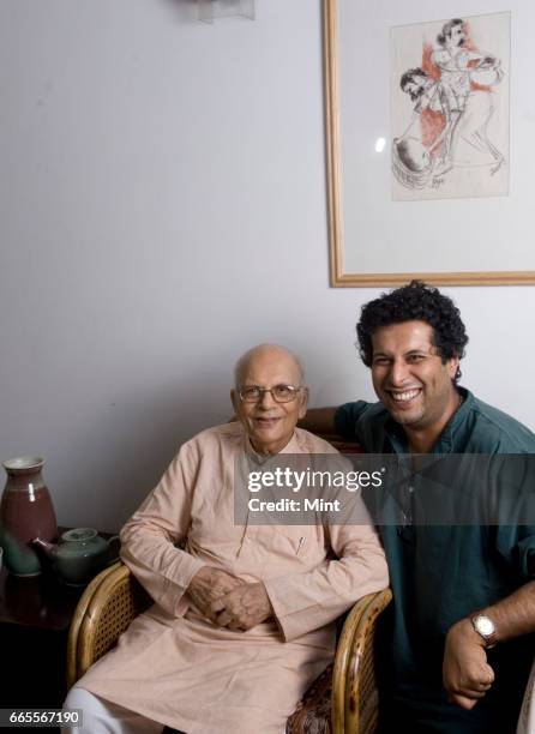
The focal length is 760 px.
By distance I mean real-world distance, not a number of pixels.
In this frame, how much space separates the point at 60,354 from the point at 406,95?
148cm

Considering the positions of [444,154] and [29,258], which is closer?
[444,154]

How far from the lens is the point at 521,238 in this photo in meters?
2.07

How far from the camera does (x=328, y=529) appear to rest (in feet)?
6.41

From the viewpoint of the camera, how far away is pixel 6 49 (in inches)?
105

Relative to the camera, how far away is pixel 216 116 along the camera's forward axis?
2357mm

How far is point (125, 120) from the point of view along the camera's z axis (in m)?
2.49

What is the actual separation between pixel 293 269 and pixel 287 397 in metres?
0.54

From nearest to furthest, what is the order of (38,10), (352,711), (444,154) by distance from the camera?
(352,711), (444,154), (38,10)

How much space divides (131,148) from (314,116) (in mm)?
640

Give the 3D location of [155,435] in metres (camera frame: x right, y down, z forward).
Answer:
(-0.39, 0.24, 2.66)

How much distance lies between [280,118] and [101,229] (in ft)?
2.42

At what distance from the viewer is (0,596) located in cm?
222

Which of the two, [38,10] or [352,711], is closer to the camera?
[352,711]

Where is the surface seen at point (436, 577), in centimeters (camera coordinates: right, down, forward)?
(40, 50, 180)

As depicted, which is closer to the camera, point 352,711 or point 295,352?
point 352,711

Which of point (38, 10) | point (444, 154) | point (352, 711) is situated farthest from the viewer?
point (38, 10)

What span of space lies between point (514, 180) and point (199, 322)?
1053 millimetres

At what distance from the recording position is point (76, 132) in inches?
102

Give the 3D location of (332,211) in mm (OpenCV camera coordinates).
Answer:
(192, -455, 2238)

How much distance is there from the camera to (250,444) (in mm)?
2062

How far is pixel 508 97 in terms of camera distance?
6.61 feet

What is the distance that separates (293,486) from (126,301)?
97 cm
